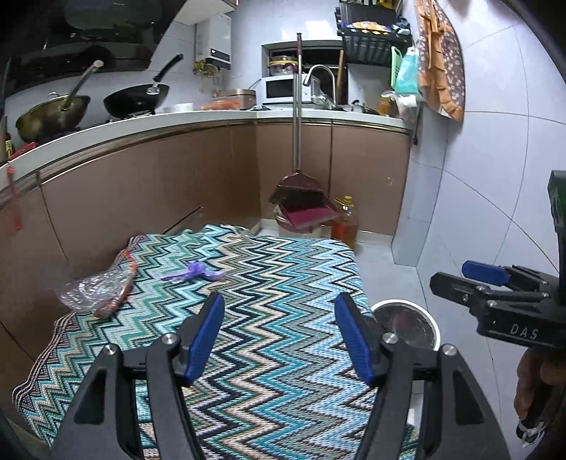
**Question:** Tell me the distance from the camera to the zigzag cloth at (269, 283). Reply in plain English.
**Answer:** The distance from the camera to the zigzag cloth at (269, 283) is 38.6 cm.

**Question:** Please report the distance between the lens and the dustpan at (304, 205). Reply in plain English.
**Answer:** The dustpan at (304, 205) has a depth from the camera of 109.2 cm.

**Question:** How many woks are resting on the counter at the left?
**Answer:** There are two woks on the counter.

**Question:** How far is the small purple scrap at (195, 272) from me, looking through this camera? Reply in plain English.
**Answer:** The small purple scrap at (195, 272) sits 38.3 cm from the camera.

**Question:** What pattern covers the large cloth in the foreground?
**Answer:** The cloth is covered in a multicoloured zigzag pattern.

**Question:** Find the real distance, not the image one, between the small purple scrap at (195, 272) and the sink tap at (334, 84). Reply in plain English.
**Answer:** In the real scene, the small purple scrap at (195, 272) and the sink tap at (334, 84) are separated by 154.9 cm, point to point.

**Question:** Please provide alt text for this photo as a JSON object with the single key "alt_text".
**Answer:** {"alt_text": "A kitchen with a curved counter and brown cabinets, seen beyond a patterned cloth and black robotic grippers."}

